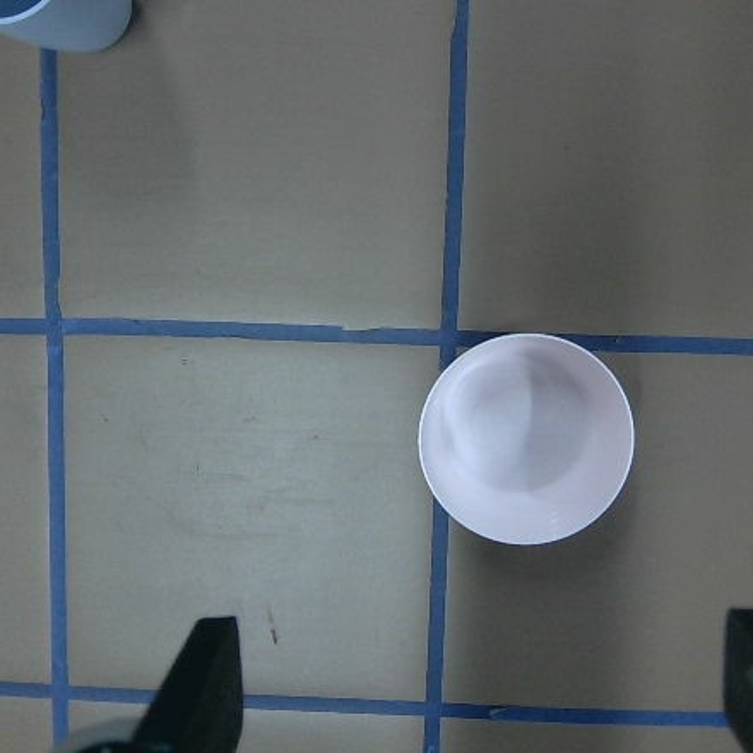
The pale pink bowl at (x=524, y=438) lies ahead of the gripper tips, along the gripper axis, by 318 millimeters.
Lining my fingers up with the pale pink bowl at (x=524, y=438) takes a sideways move of 51 millimeters to the right.
